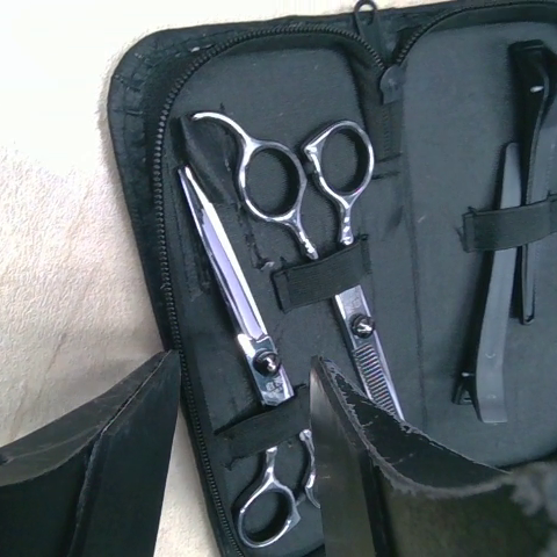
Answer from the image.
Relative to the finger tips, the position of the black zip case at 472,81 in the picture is higher.
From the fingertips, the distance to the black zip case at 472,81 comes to 13.9 cm.
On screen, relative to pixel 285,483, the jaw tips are higher.
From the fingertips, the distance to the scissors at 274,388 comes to 3.4 cm.
